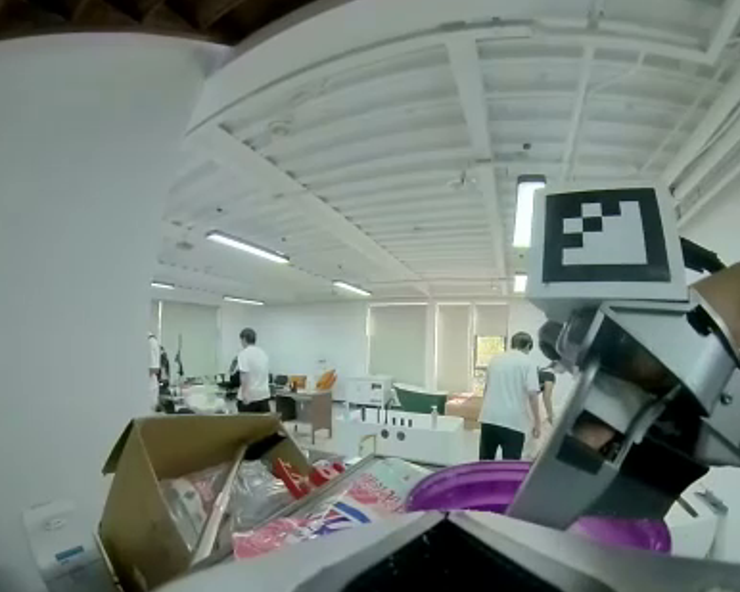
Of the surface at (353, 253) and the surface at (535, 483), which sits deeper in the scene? surface at (353, 253)
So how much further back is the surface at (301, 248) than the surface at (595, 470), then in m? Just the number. 4.20
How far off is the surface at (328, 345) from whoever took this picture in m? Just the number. 4.90
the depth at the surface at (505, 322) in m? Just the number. 4.19
